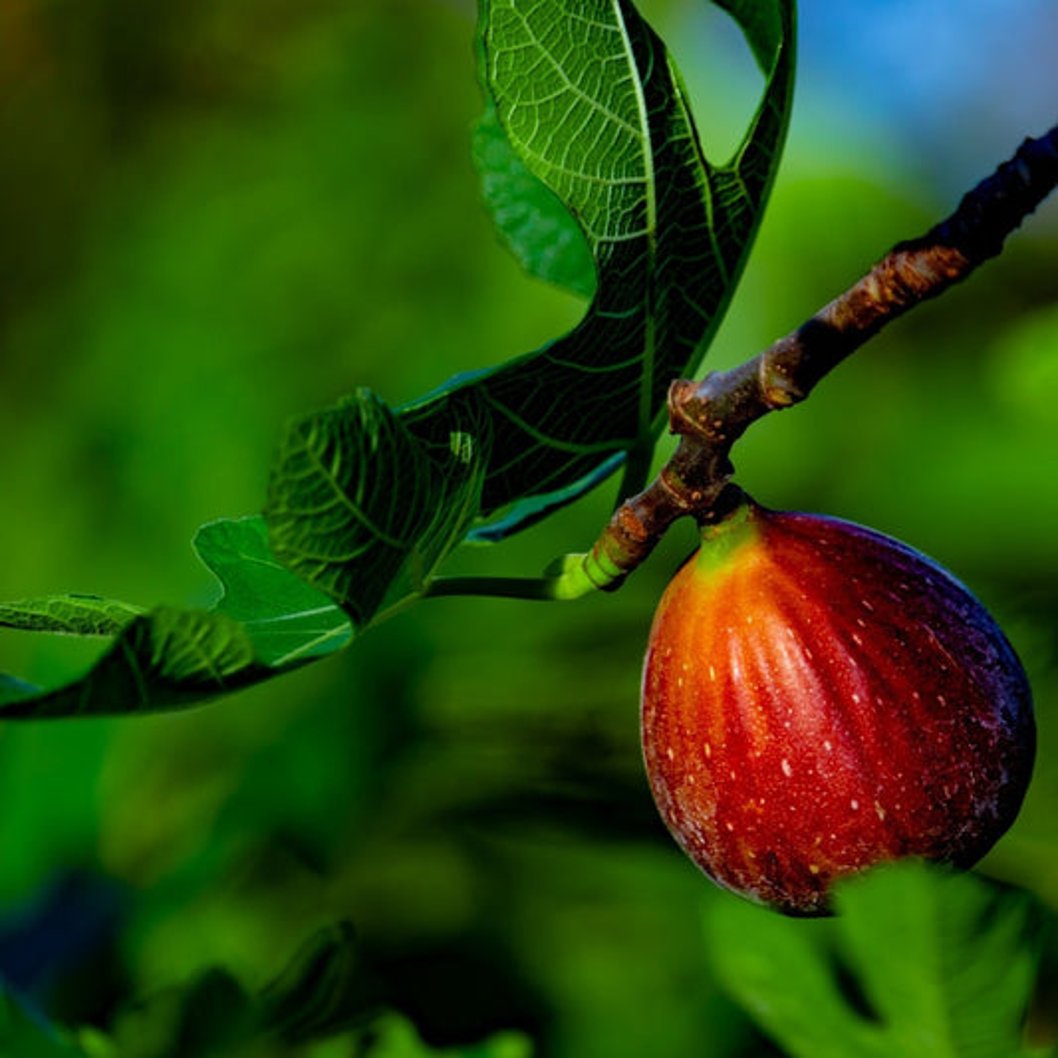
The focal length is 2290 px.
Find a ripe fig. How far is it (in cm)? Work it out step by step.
Position in the image: (828, 707)
Edges: (661, 604), (1011, 822)
Span in pixels = √((1011 - 661)² + (822 - 604)²) = 412 px
True span ≈ 4.9 cm
Distance from the camera = focal length × true span / span in pixels = 2290 × 4.9 / 412 = 27.2 cm
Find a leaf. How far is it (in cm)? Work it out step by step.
Position in the image: (372, 505)
Edges: (276, 552), (485, 435)
Span in pixels = √((485 - 276)² + (552 - 435)²) = 240 px
True span ≈ 2.7 cm
Distance from the camera = focal length × true span / span in pixels = 2290 × 2.7 / 240 = 25.8 cm
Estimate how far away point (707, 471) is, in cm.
28.4
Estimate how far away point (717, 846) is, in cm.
27.9
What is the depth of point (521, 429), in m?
0.299
